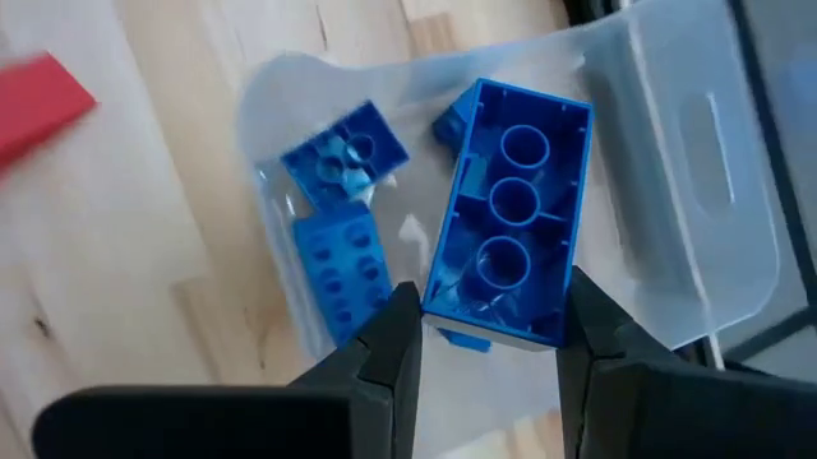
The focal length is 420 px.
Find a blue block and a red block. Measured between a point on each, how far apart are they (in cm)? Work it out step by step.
Blue block: pixel (352, 153), depth ≈ 18.2 cm
Red block: pixel (44, 97), depth ≈ 17.2 cm
Difference in the image plane ≈ 13.0 cm
Depth difference = 18.2 - 17.2 = 1.0 cm
Distance = sqrt(difference in the image plane^2 + depth difference^2) = sqrt(13.0^2 + 1.0^2) = 13.0 cm
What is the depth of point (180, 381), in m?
0.191
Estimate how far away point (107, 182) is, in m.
0.183
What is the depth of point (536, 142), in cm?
10.1
